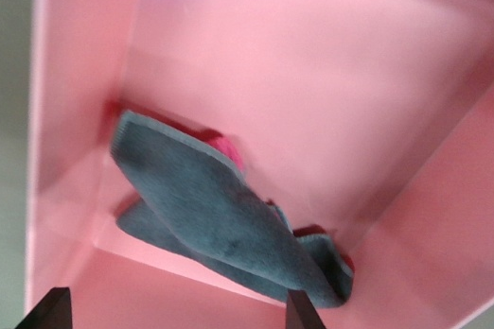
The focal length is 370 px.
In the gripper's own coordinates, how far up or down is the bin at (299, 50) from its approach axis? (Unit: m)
Up 0.122 meters.
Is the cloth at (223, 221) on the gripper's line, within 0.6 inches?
No.
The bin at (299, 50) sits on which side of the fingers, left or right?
Right.
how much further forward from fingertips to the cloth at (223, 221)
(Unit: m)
Roughly 0.088 meters.
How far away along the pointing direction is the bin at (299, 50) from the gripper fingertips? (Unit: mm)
Roughly 74 millimeters.
